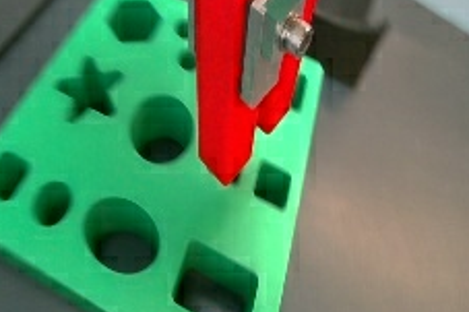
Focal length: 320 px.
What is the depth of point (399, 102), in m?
0.376
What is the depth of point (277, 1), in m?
0.108
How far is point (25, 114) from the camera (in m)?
0.257
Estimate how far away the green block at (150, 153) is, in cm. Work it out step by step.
True size ~ 22.8 cm
Edge pixels: (37, 80), (290, 243)
Size in pixels = sqrt((290 - 37)**2 + (243 - 80)**2) = 301 px
Distance from the camera = focal length * true size / size in pixels = 320 * 22.8 / 301 = 24.2 cm
